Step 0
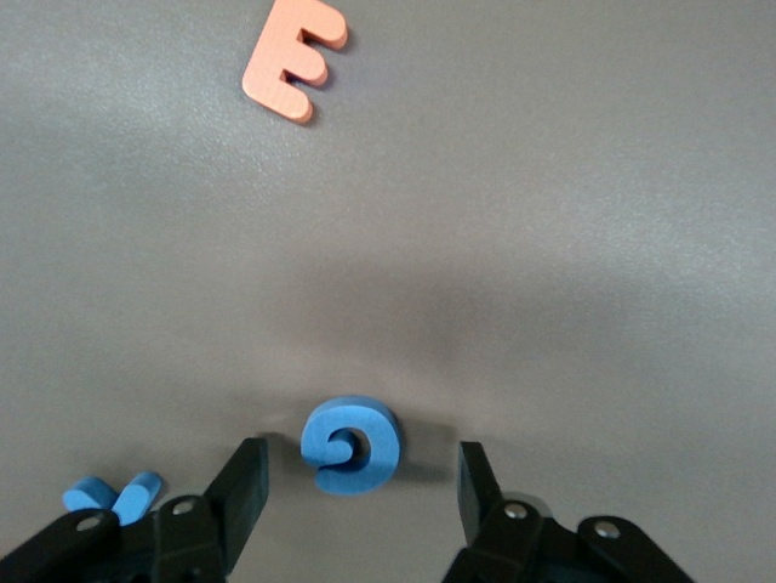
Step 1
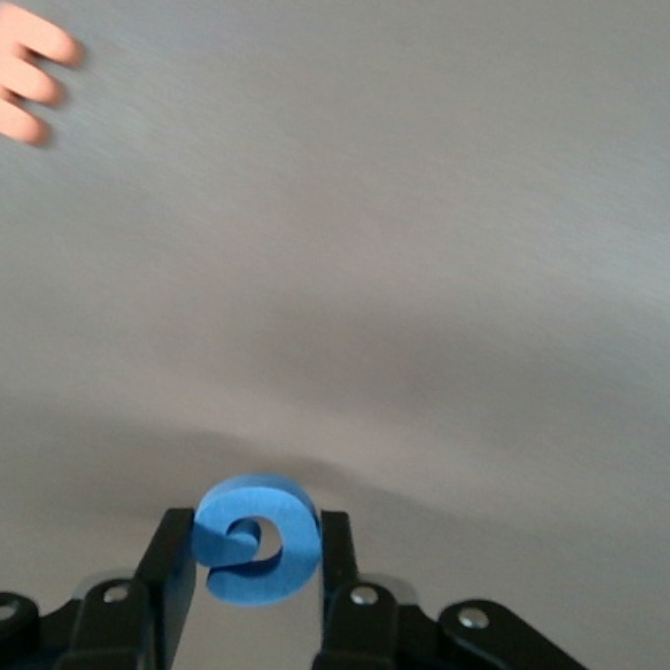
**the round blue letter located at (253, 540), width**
I'd put it at 3.1cm.

